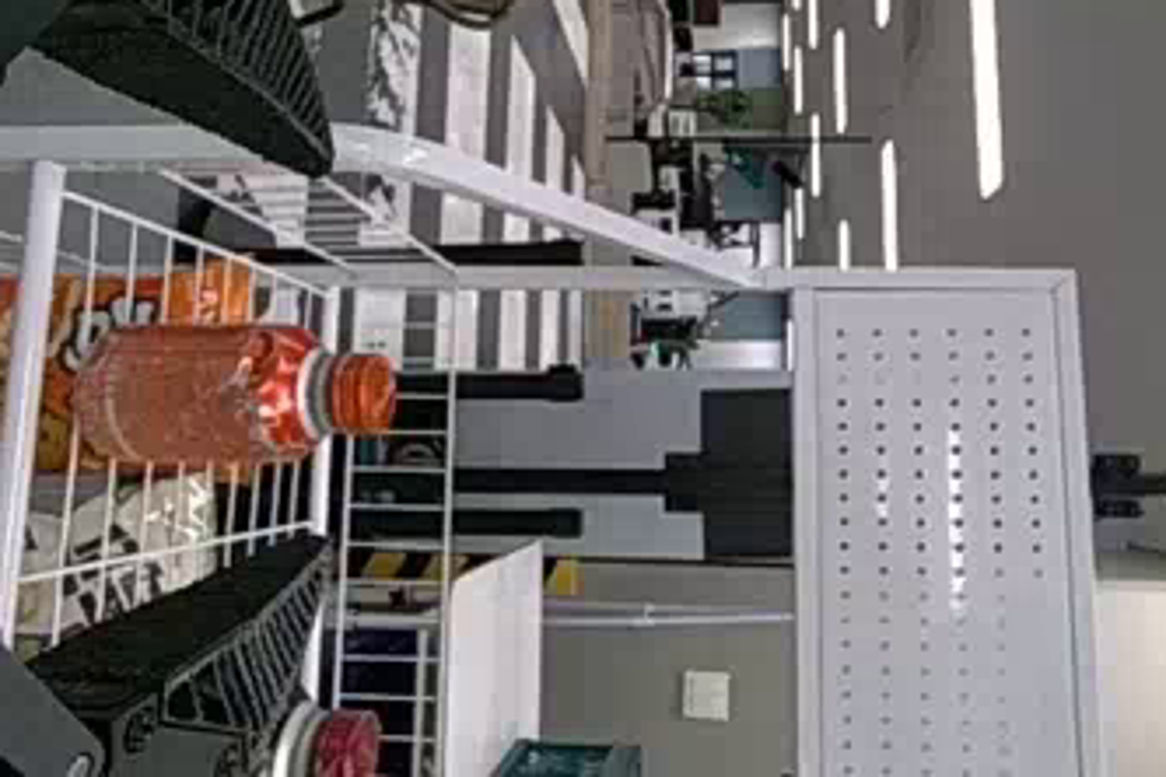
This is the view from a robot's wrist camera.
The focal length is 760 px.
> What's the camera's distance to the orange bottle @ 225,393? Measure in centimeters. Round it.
Looks like 33 cm.
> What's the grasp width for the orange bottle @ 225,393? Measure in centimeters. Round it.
It's about 6 cm across.
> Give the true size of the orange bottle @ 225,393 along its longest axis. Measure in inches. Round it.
My estimate is 5 in.
